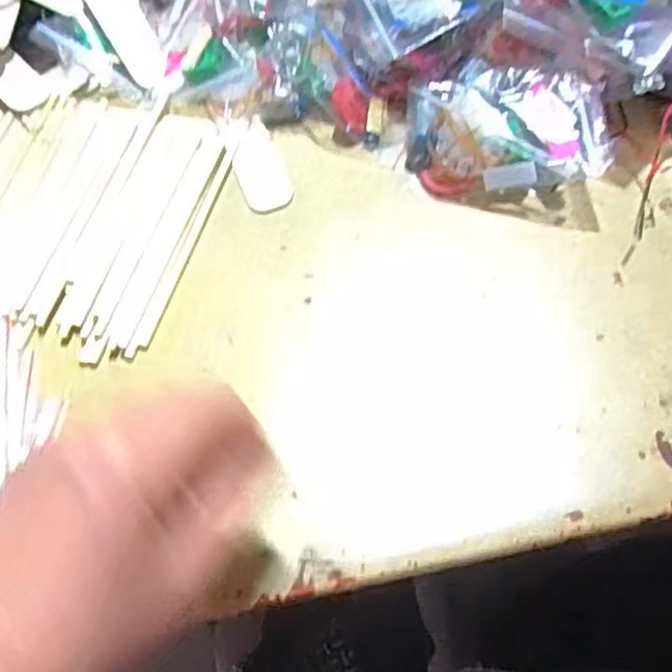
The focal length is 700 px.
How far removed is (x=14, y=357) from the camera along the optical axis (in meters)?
0.37

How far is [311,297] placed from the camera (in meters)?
0.38

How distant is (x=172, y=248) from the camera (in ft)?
1.31

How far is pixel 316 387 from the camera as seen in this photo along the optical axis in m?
0.36

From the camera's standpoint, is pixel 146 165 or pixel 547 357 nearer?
pixel 547 357

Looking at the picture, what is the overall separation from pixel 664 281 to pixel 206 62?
1.004ft

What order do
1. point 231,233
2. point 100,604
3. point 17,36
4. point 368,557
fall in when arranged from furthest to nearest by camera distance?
point 17,36, point 231,233, point 368,557, point 100,604

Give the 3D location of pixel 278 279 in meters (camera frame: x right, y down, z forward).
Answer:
(-0.032, -0.032, 0.389)

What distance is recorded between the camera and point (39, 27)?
0.46 metres

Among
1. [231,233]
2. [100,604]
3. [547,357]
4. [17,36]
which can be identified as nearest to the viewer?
[100,604]

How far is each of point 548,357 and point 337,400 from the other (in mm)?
109

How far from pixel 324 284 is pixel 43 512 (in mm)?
212

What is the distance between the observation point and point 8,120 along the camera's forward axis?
442 mm

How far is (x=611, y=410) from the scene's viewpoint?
1.112 ft

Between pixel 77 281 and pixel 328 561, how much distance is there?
0.21 metres

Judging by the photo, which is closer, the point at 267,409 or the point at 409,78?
the point at 267,409

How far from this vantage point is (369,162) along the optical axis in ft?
1.40

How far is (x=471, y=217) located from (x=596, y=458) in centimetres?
15.3

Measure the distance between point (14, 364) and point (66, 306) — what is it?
0.04 meters

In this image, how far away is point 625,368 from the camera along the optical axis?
34.9cm

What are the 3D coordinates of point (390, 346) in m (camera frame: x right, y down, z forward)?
(0.029, 0.006, 0.366)

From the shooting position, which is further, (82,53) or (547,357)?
(82,53)

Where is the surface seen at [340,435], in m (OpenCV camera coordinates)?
(0.002, 0.049, 0.345)
